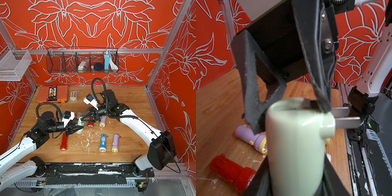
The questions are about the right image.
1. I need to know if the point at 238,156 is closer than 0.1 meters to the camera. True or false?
false
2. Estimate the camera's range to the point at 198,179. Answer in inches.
11.3 inches
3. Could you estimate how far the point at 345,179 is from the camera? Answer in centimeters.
30.4 centimeters
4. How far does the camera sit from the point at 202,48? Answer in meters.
0.566 meters
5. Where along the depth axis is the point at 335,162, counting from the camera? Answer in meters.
0.339 meters
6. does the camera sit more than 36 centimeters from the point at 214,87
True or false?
true
